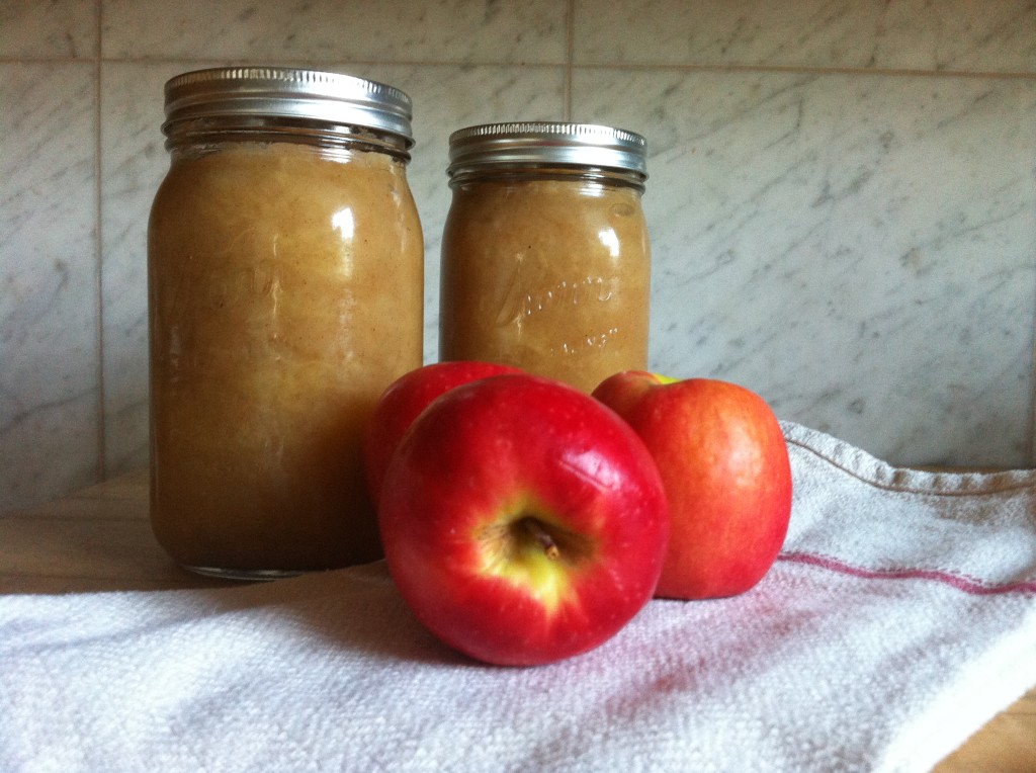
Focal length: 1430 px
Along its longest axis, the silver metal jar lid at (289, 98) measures 8.5 cm.
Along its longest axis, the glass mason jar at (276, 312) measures 17.7 cm.
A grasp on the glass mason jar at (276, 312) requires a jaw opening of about 9.6 cm.
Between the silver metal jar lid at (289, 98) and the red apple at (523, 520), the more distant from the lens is the silver metal jar lid.
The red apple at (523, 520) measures 8.1 cm across.
